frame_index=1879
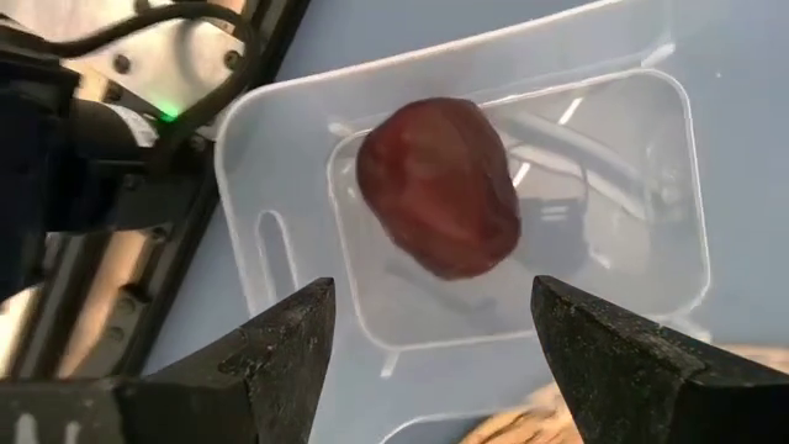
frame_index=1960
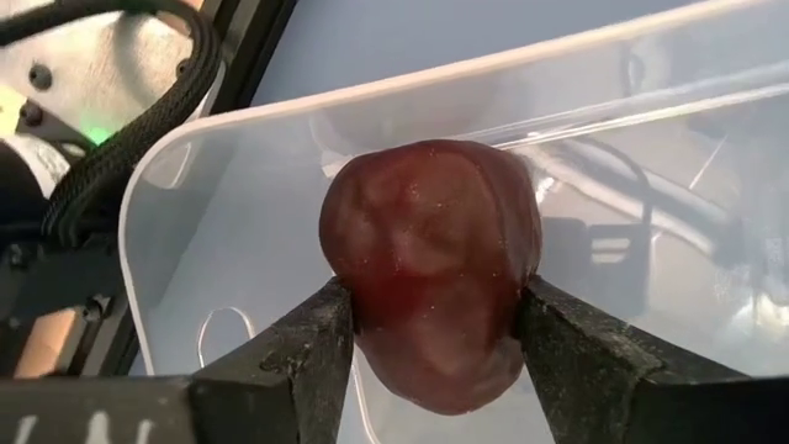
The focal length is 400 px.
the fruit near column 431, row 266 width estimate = 4.9 centimeters
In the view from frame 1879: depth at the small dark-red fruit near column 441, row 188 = 13.6 centimeters
